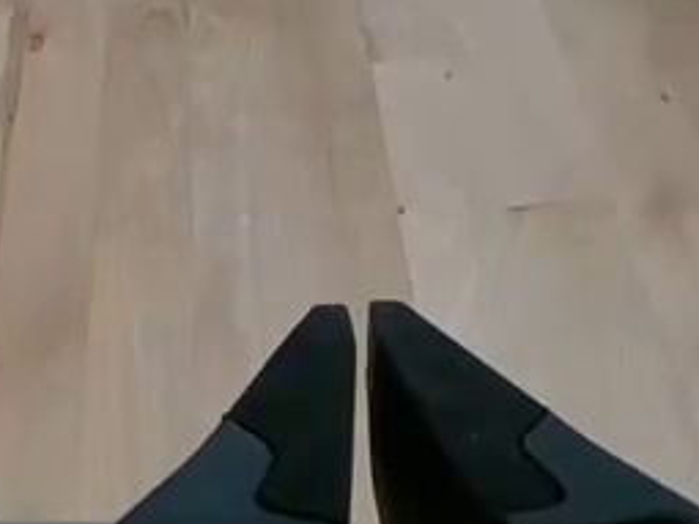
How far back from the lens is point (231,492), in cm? 6.3
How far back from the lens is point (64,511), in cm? 34.0
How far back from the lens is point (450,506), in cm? 7.2
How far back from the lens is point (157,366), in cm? 37.0
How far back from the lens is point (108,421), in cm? 35.9
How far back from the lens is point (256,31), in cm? 46.9
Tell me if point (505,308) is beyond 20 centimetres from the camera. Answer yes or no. yes
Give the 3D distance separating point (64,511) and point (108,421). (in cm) 3.8
